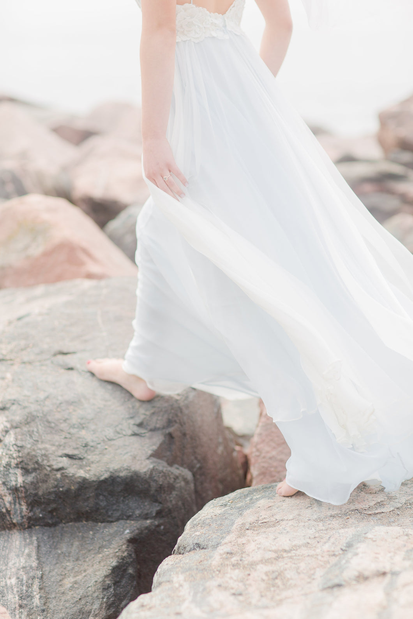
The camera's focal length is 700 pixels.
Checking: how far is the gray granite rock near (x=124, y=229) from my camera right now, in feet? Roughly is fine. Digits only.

11

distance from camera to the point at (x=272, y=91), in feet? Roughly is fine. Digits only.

5

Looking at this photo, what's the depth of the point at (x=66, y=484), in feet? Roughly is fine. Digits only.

6

